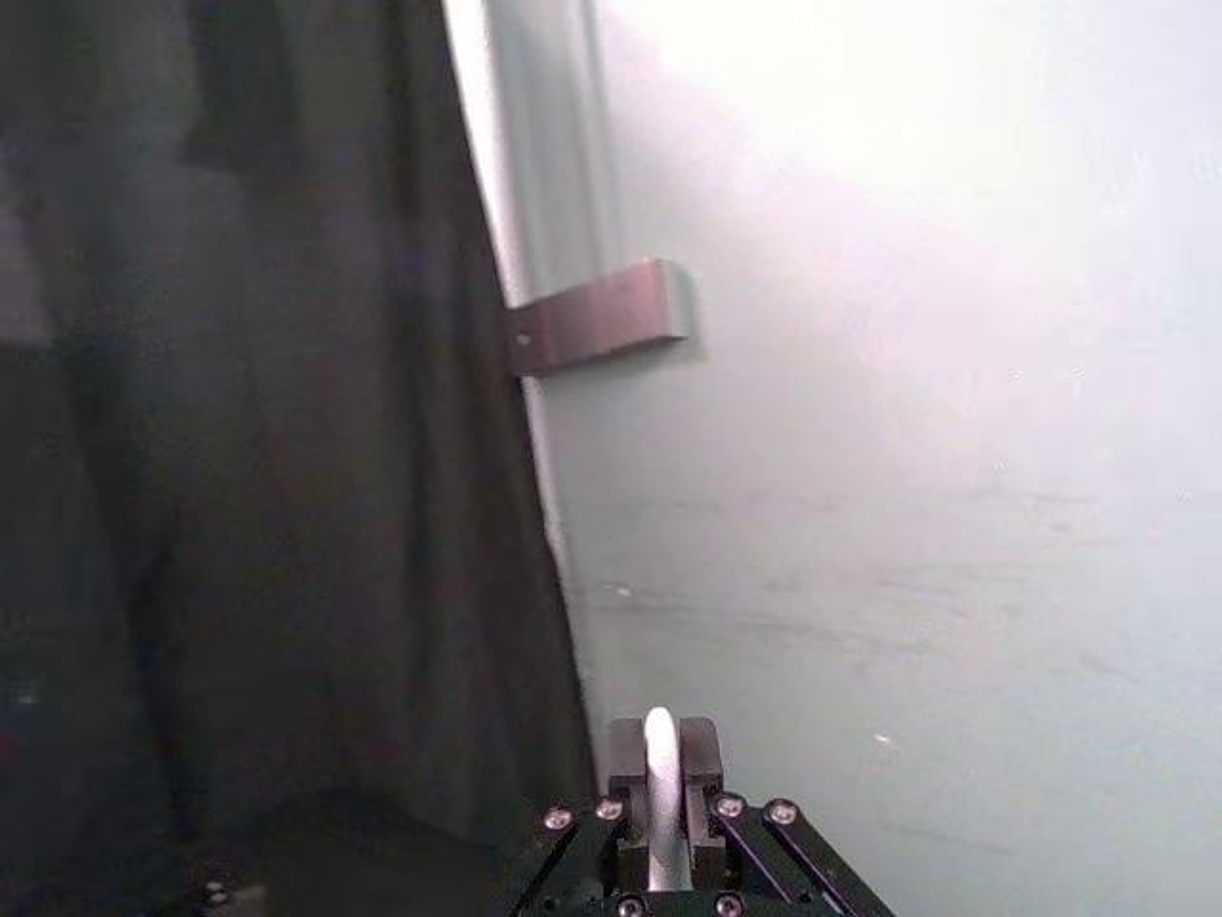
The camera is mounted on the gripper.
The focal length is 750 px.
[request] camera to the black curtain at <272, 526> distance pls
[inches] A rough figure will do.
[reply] 35
